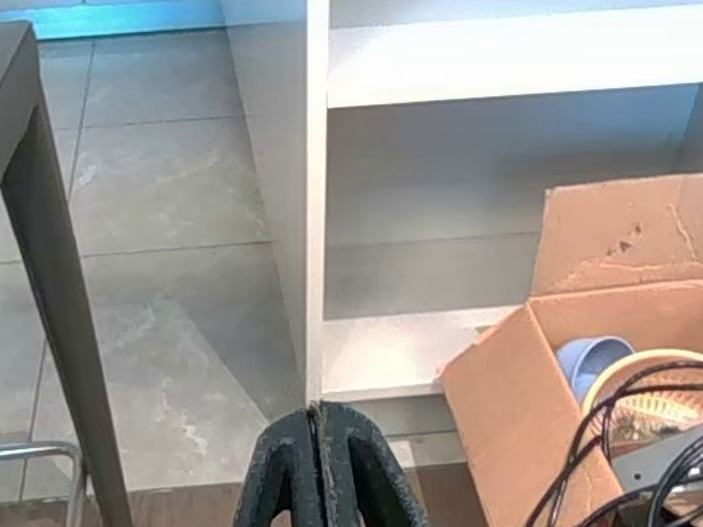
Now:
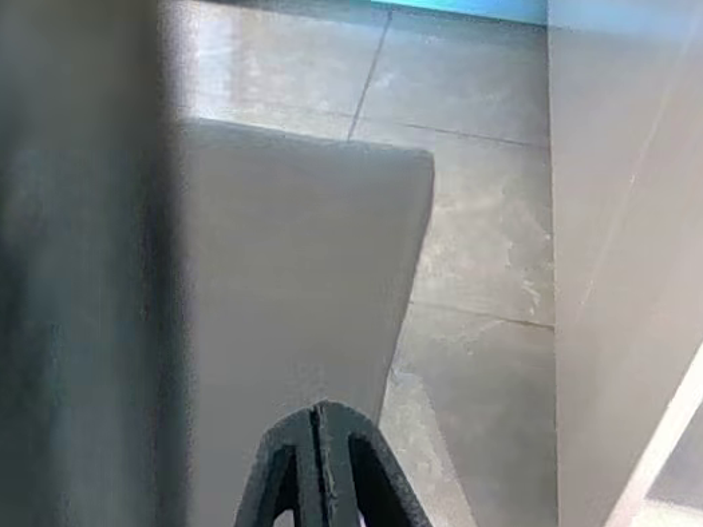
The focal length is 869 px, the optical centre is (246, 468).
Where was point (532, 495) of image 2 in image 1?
[283, 357]
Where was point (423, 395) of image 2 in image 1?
[182, 312]
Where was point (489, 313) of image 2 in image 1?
[222, 242]
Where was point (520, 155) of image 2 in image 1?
[222, 123]
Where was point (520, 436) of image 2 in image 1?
[265, 321]
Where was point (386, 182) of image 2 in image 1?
[7, 38]
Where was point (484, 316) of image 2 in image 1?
[218, 246]
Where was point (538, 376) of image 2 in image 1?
[271, 276]
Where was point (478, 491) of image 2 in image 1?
[240, 366]
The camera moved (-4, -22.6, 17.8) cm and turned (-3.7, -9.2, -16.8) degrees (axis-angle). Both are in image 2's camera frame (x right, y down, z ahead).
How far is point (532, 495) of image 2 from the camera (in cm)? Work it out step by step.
In image 1: (283, 357)
Lens distortion: small
With the camera's turn undone = (283, 357) rotated by (3.7, 9.2, 16.8) degrees = (464, 334)
Shift in y = 334 - 495 = -161 px
Pixels from centre = 334 - 468 = -134 px
Depth = (focal length · move down - pixels from centre · move ahead) / shift = (869 · (-22.6) - (-134) · 17.8) / (-161) = (-19639.4 - (-2385.2)) / (-161) = -17254.2 / (-161) = 107.2 cm
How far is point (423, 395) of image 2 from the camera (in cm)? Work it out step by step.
In image 1: (182, 312)
Lens distortion: small
With the camera's turn undone = (182, 312) rotated by (3.7, 9.2, 16.8) degrees = (377, 261)
Shift in y = 261 - 395 = -134 px
Pixels from centre = 261 - 468 = -207 px
Depth = (focal length · move down - pixels from centre · move ahead) / shift = (869 · (-22.6) - (-207) · 17.8) / (-134) = (-19639.4 - (-3684.6)) / (-134) = -15954.8 / (-134) = 119.1 cm
